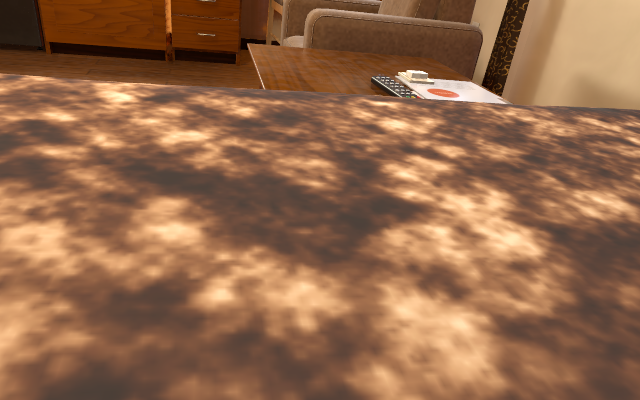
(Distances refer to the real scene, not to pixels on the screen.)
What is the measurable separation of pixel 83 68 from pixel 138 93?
2.633m

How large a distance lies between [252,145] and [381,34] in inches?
55.70

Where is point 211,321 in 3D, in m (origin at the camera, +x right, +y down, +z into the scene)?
(-0.050, 0.056, 0.208)

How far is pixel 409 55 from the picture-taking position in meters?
1.722

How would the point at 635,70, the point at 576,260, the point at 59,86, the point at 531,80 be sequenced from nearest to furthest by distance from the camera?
the point at 576,260 < the point at 59,86 < the point at 635,70 < the point at 531,80

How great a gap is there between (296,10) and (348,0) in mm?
257

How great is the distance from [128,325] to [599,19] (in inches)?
96.35

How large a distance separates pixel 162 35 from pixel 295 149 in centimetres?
293.5

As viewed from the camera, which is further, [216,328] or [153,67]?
[153,67]

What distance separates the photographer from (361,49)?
167.2cm

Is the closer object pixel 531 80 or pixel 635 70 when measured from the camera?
pixel 635 70

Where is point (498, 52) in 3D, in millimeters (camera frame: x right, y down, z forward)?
(956, -790, 2425)

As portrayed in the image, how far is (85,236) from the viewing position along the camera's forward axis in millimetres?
252

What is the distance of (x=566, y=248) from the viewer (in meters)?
0.303

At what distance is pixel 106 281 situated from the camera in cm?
22.3

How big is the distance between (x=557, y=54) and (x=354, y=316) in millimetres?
2515

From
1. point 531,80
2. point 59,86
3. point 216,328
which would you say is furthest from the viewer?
point 531,80

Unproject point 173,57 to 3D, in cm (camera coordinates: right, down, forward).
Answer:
(-99.9, -97.2, 308.9)

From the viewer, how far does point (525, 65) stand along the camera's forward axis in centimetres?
252.4

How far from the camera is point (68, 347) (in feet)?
0.610

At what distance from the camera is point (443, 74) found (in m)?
1.474

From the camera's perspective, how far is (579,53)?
7.079 ft
